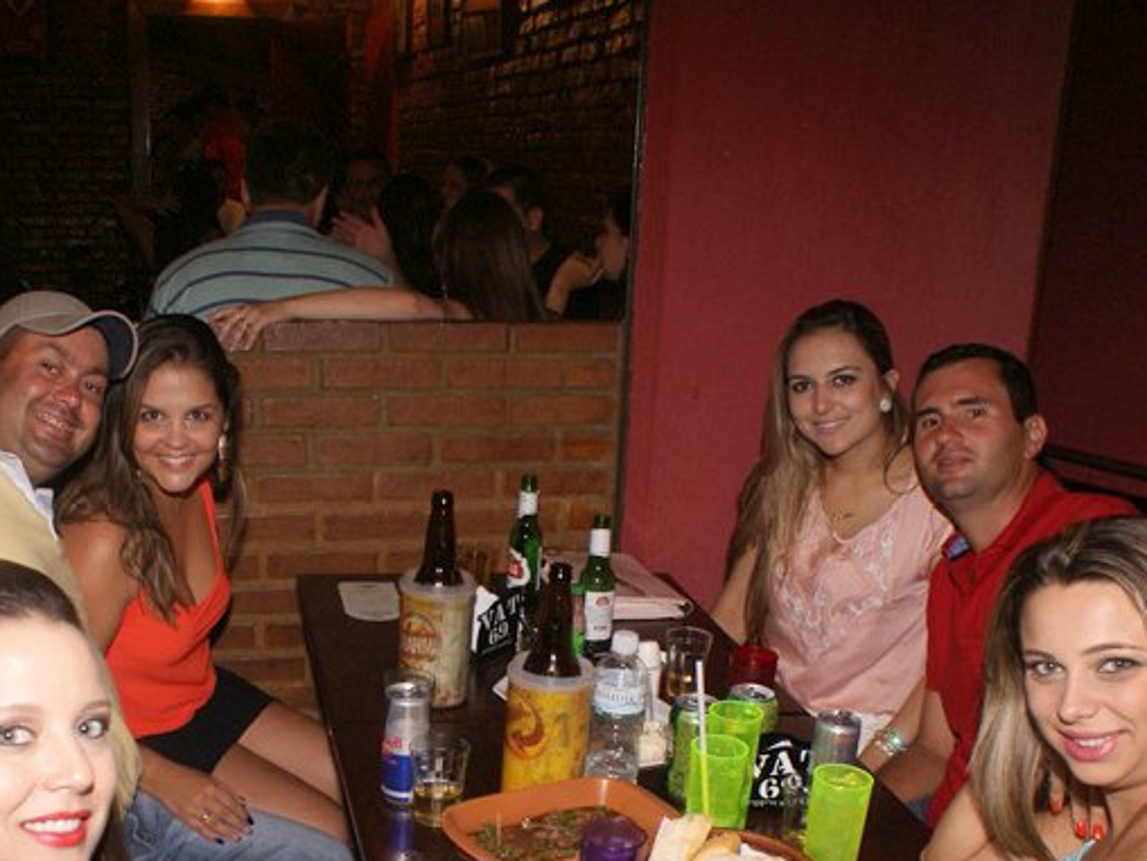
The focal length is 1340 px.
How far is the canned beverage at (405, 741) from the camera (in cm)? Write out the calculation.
Edge pixels: (410, 677), (400, 806)
Real span ≈ 15.6 cm
Span in pixels = √((410 - 400)² + (806 - 677)²) = 129 px
Depth = focal length · real span / span in pixels = 1340 · 15.6 / 129 = 162.0 cm
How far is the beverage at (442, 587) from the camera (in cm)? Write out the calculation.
Edge pixels: (438, 490), (437, 710)
Real span ≈ 31.4 cm
Span in pixels = √((438 - 437)² + (710 - 490)²) = 220 px
Depth = focal length · real span / span in pixels = 1340 · 31.4 / 220 = 191.3 cm
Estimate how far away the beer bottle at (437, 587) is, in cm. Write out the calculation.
Edge pixels: (438, 490), (437, 711)
Real span ≈ 31.4 cm
Span in pixels = √((438 - 437)² + (711 - 490)²) = 221 px
Depth = focal length · real span / span in pixels = 1340 · 31.4 / 221 = 190.4 cm
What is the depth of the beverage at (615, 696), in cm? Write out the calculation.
Edge pixels: (623, 630), (611, 778)
Real span ≈ 18.7 cm
Span in pixels = √((623 - 611)² + (778 - 630)²) = 148 px
Depth = focal length · real span / span in pixels = 1340 · 18.7 / 148 = 169.3 cm
